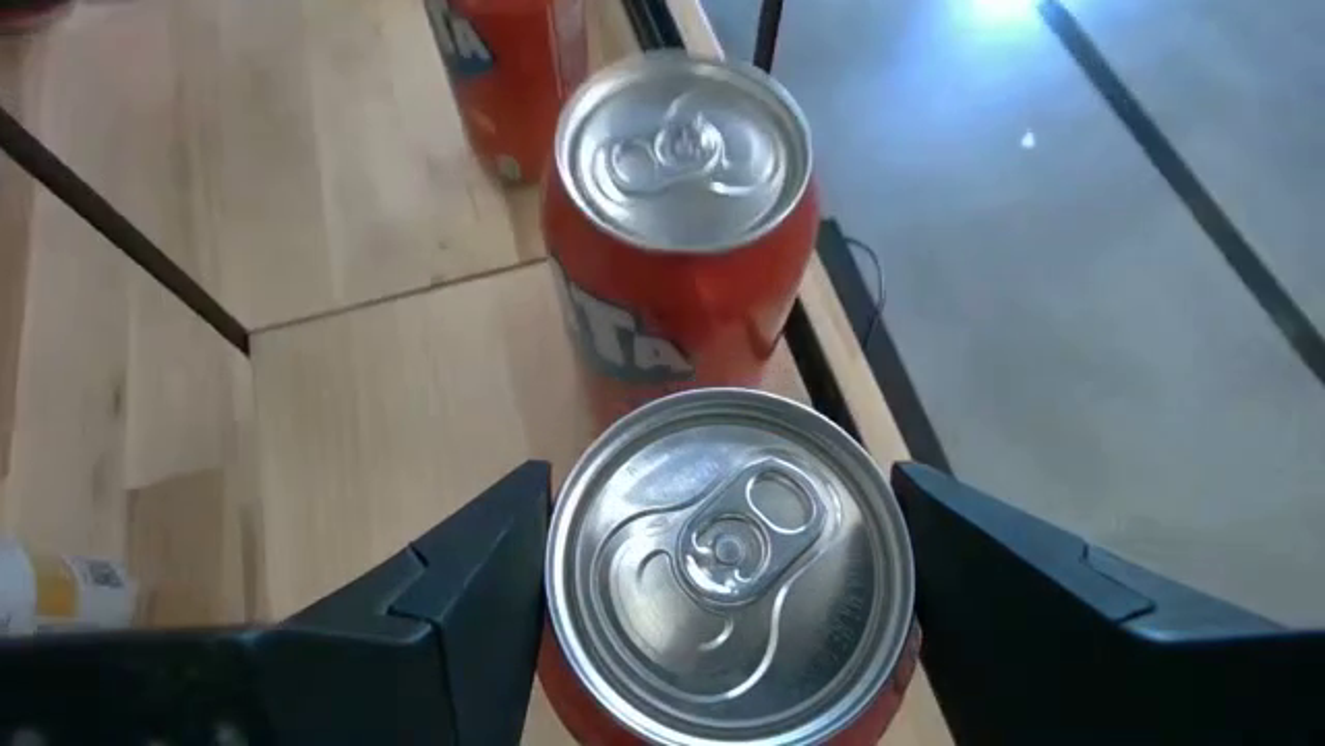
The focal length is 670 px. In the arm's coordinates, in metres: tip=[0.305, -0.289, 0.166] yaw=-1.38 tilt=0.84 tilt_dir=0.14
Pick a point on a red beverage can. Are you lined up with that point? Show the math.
Red beverage can: at (723, 560)
Spot straight below the gripper: (740, 488)
Gap right in the picture ~ -0.004 m
Gap up in the picture ~ -0.012 m
Picture right, in the arm's axes = (cos(yaw), sin(yaw)) = (cos(-1.38), sin(-1.38)) = (0.190, -0.982)
Picture up, in the arm's axes = (-sin(yaw), cos(yaw)) = (0.982, 0.190)
Move = gap right * picture right + gap up * picture up = -0.004 * (0.190, -0.982) + (-0.012) * (0.982, 0.190) = (-0.013, 0.002) m
Goal = tip + move = (0.305, -0.289) + (-0.013, 0.002) = (0.292, -0.287) m
Length of the move = sqrt((-0.013)**2 + 0.002**2) = 0.013 m
Lined up (within 0.02 m)? 0.013 < 0.02, so yes
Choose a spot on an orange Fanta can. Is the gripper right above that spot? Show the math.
Orange Fanta can: at (682, 208)
Spot straight below the gripper: (740, 488)
Gap right in the picture ~ -0.009 m
Gap up in the picture ~ 0.060 m
Picture right, in the arm's axes = (cos(yaw), sin(yaw)) = (cos(-1.38), sin(-1.38)) = (0.190, -0.982)
Picture up, in the arm's axes = (-sin(yaw), cos(yaw)) = (0.982, 0.190)
Move = gap right * picture right + gap up * picture up = -0.009 * (0.190, -0.982) + 0.060 * (0.982, 0.190) = (0.057, 0.020) m
Goal = tip + move = (0.305, -0.289) + (0.057, 0.020) = (0.362, -0.269) m
Length of the move = sqrt(0.057**2 + 0.020**2) = 0.060 m
Lined up (within 0.02 m)? 0.060 >= 0.02, so no
